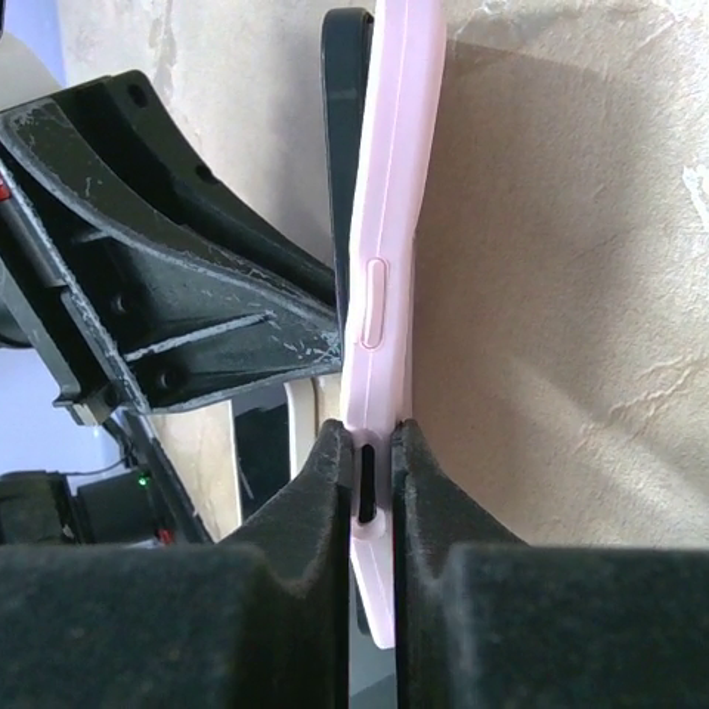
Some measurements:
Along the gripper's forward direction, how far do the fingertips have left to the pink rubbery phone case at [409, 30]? 3.0 cm
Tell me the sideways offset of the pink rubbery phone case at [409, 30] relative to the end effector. right: 0.6 cm
